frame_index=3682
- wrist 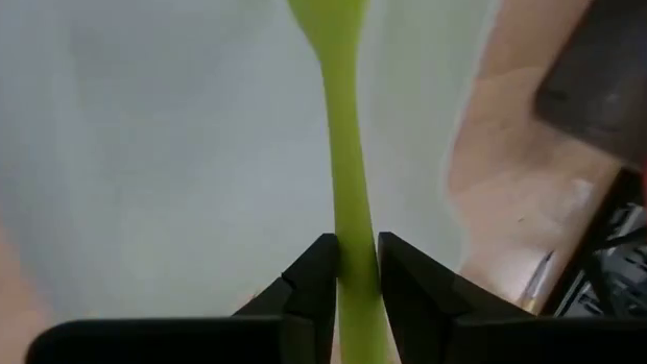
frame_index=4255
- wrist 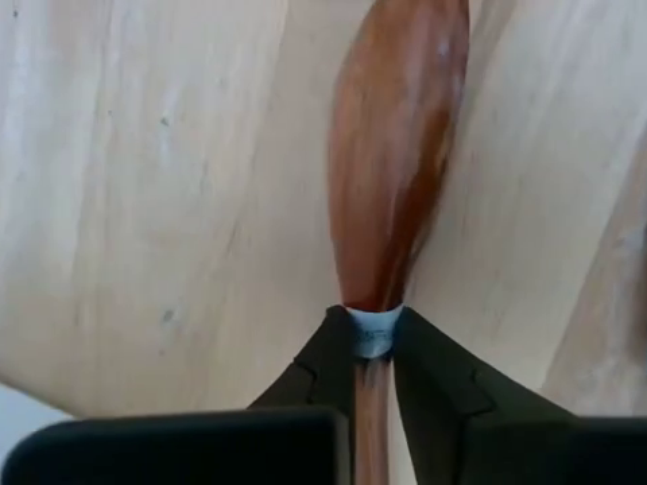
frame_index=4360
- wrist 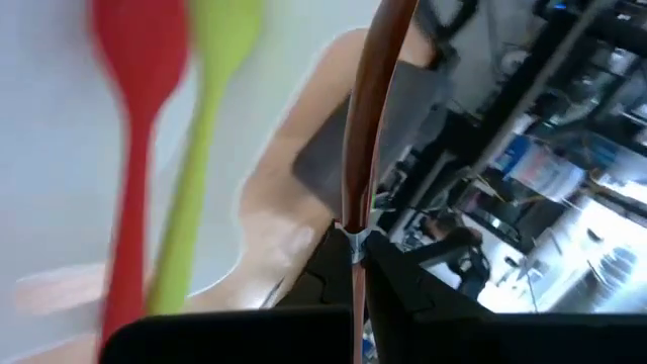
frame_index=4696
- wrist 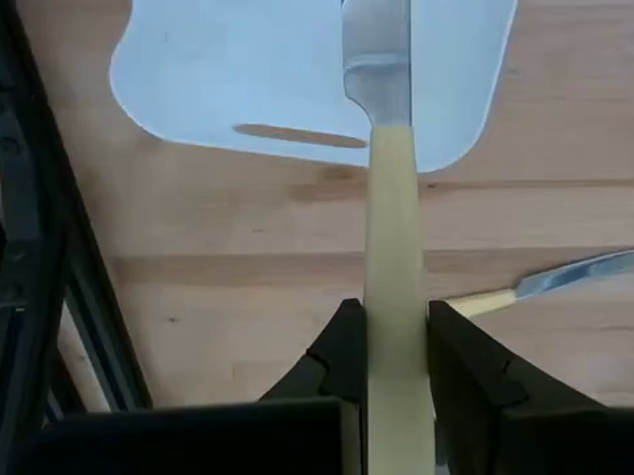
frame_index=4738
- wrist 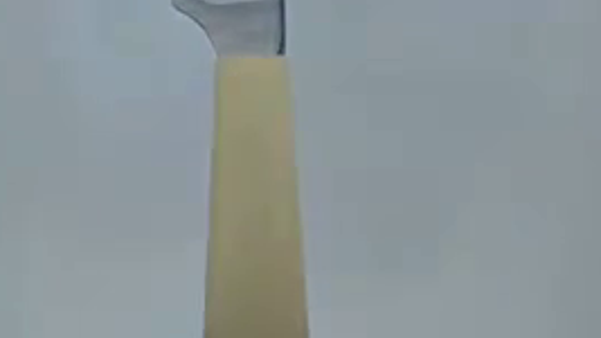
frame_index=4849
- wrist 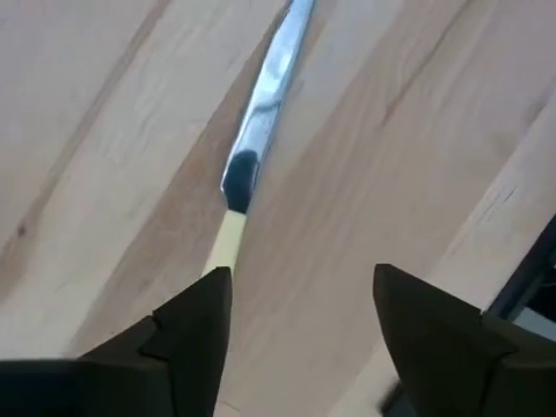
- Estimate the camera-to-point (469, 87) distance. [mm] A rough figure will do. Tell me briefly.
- I'd estimate 191 mm.
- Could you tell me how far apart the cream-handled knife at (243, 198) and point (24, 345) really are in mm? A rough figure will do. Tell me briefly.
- They're about 128 mm apart.
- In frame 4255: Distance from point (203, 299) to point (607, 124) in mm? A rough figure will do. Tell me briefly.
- 112 mm or so.
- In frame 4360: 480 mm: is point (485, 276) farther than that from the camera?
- Yes.
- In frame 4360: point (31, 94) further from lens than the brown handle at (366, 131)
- Yes.
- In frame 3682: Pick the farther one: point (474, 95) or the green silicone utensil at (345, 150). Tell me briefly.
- Looks like point (474, 95).
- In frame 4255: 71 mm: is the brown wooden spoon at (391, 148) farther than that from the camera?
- Yes.
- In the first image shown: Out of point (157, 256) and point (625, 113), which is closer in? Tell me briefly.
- Closer: point (157, 256)
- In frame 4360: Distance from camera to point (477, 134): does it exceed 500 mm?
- Yes.
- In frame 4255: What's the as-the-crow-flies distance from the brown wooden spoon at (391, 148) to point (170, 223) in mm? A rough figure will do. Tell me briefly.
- ~62 mm
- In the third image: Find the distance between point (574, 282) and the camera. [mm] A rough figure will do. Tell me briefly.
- Its depth is about 3237 mm.
